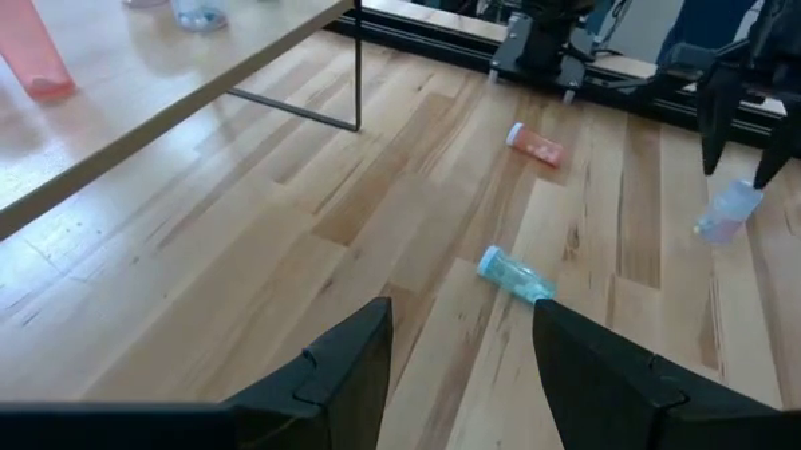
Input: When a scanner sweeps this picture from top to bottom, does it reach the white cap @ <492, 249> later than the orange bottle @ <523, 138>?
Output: yes
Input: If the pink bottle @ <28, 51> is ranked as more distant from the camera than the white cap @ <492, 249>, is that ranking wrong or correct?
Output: wrong
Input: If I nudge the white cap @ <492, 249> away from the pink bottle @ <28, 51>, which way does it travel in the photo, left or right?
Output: right
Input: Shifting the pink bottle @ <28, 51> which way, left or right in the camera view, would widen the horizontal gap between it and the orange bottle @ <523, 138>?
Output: left
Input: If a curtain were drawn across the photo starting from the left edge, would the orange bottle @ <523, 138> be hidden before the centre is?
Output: no
